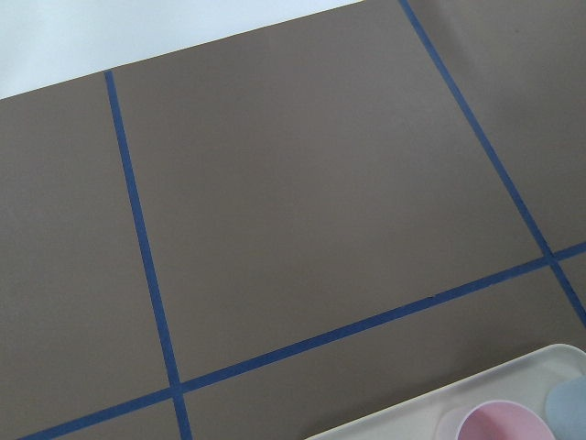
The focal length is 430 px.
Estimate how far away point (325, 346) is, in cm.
41.5
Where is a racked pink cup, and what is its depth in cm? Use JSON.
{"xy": [495, 419], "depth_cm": 36.3}
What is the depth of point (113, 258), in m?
0.450
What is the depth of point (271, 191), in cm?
47.5
